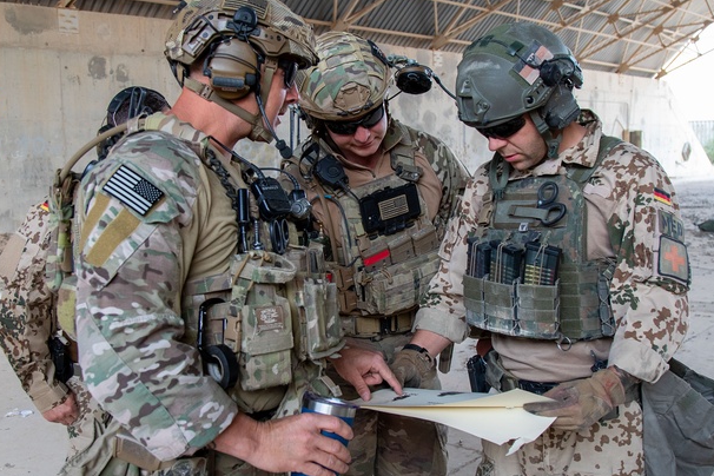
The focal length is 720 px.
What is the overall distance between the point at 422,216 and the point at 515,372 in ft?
2.59

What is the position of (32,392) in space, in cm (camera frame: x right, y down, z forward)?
(-109, 52, 244)

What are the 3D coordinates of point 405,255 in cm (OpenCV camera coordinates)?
(18, 6, 267)

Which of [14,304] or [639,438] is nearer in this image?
[639,438]

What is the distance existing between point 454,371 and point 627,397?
11.2 ft

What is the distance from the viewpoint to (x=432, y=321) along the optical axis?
2341 millimetres

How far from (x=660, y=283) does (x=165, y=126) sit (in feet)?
4.31

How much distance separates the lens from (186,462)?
5.08 feet

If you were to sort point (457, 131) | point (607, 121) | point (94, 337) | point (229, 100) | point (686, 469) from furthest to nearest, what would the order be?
point (607, 121) → point (457, 131) → point (686, 469) → point (229, 100) → point (94, 337)

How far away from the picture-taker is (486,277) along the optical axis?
211cm

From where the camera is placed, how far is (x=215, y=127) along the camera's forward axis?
5.56 feet

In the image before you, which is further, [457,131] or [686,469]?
[457,131]

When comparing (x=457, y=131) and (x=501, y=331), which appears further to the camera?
(x=457, y=131)

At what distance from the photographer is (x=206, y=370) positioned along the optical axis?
1591 millimetres

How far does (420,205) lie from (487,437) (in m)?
1.15

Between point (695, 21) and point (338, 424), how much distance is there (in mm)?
25913

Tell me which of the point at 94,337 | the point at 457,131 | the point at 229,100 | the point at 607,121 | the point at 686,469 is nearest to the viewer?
the point at 94,337

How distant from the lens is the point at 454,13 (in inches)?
684

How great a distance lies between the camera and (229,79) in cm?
165

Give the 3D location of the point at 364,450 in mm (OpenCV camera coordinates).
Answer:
(27, 744, 2519)

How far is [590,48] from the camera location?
2233cm

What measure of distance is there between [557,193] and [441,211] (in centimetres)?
82

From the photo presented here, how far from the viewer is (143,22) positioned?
12.5 m
